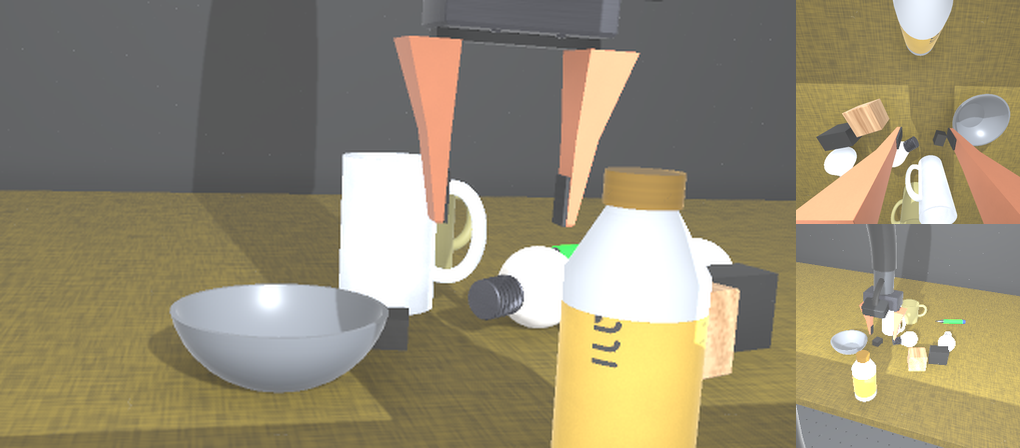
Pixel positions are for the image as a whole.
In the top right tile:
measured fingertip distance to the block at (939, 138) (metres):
0.097
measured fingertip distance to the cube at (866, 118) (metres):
0.103
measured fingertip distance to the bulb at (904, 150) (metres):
0.093
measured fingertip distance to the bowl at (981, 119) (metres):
0.163
